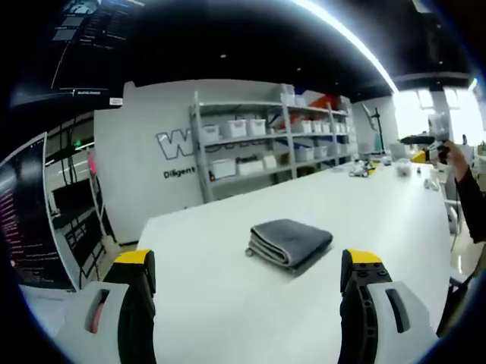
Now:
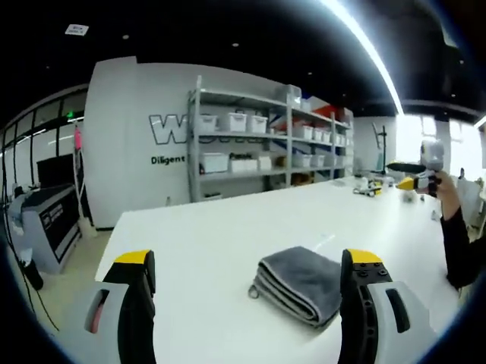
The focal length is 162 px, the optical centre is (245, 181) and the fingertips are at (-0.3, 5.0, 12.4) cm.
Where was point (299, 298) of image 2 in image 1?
[277, 249]
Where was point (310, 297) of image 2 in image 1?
[285, 247]
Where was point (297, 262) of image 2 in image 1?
[279, 226]
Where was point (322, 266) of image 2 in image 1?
[297, 227]
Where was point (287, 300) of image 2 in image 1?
[270, 252]
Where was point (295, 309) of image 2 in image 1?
[275, 257]
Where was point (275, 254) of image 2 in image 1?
[263, 223]
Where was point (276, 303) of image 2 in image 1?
[264, 256]
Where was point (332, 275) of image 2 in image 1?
[306, 233]
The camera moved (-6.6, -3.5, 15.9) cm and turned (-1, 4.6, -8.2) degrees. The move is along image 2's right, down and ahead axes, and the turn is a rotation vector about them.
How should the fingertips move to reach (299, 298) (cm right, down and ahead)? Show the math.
Match in image 1: (277, 249)
Lens distortion: too large to triangulate
Depth by eye: about 20.7 cm
Right of the camera: about 9.0 cm
Down from the camera: about 19.8 cm
Offset = (right, down, depth) - fingertips = (9.0, 19.8, 20.7) - (-0.3, 5.0, 12.4) = (9.3, 14.8, 8.3) cm
Would the fingertips close on that exact spot? no
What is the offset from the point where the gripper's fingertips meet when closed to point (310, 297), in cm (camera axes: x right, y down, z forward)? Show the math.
Match in image 1: (285, 247)
Lens distortion: too large to triangulate
Depth by eye: about 20.1 cm
Right of the camera: about 10.7 cm
Down from the camera: about 19.4 cm
Offset = (right, down, depth) - fingertips = (10.7, 19.4, 20.1) - (-0.3, 5.0, 12.4) = (11.0, 14.4, 7.7) cm
Would the fingertips close on that exact spot? no
